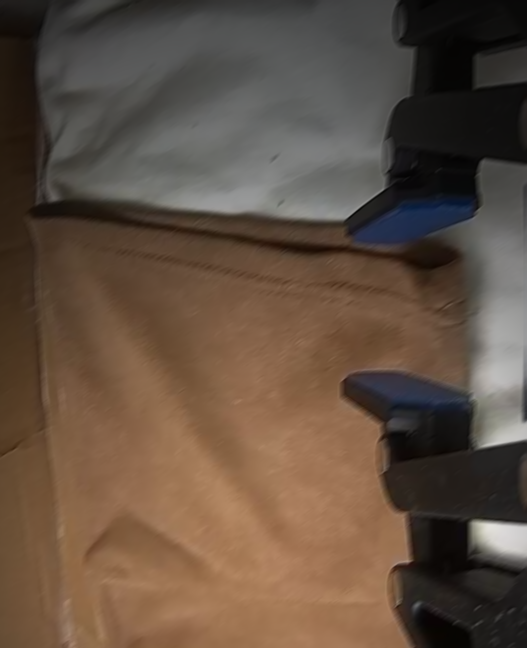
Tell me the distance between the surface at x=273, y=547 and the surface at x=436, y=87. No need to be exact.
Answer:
22 centimetres
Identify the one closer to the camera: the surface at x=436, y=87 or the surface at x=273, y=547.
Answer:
the surface at x=436, y=87
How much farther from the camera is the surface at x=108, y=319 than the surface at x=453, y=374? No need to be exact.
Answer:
7 centimetres
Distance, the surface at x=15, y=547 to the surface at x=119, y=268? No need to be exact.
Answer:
23 centimetres
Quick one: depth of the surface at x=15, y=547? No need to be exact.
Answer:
36 centimetres
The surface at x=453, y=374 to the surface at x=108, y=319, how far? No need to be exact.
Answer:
15 centimetres
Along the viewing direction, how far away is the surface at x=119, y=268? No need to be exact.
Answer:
25 centimetres
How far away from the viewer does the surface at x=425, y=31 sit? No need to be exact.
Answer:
8 centimetres
